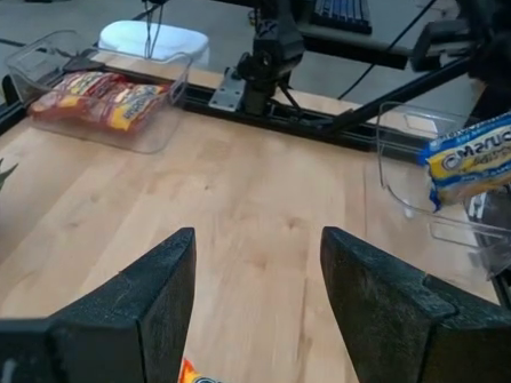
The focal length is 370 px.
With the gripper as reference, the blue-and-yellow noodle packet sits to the right.
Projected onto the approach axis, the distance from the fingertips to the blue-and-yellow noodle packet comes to 9.2 in.
